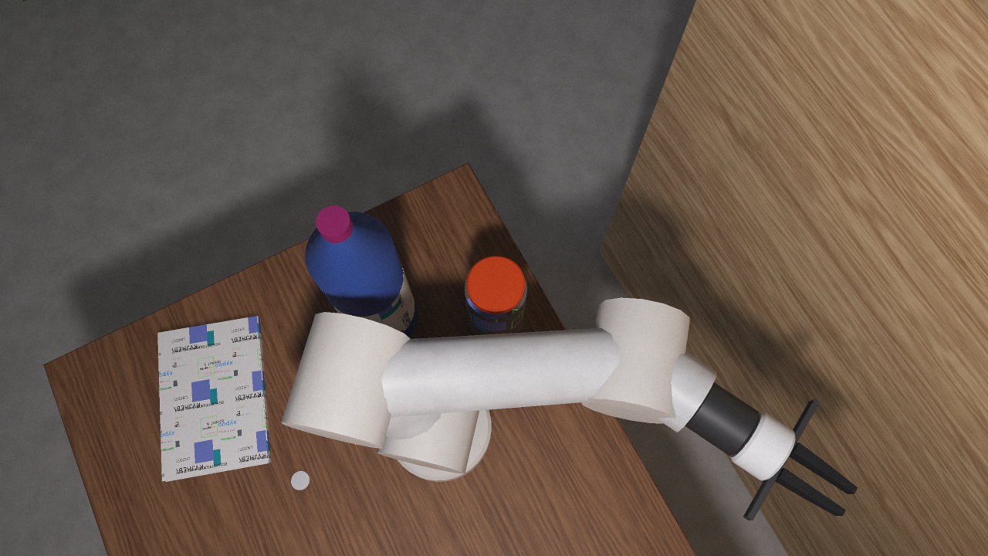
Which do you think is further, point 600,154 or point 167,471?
point 600,154

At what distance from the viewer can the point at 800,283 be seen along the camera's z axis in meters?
1.033

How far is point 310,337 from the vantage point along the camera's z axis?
0.661m

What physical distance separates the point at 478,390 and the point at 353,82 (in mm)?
1513

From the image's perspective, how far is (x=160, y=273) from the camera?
1.804 meters

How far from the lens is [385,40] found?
2.026 m

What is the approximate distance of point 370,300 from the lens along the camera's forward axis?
28.74 inches

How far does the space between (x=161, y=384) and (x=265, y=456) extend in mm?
163

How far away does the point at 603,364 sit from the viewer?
0.685 meters

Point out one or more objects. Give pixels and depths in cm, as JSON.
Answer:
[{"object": "bottle", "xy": [360, 269], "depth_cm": 68.4}, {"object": "coin", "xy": [300, 480], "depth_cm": 86.8}]

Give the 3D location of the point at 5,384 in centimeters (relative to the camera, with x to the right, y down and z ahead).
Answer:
(-115.9, 25.2, 171.5)

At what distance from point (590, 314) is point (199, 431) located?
42.30 inches

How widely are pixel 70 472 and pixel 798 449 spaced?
1.604m

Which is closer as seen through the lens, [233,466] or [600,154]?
[233,466]

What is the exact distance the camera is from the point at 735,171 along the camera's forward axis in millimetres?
1056

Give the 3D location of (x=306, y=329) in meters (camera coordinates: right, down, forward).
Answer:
(-0.241, 0.066, 0.930)

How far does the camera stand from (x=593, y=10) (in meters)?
2.058

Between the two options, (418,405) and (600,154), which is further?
(600,154)
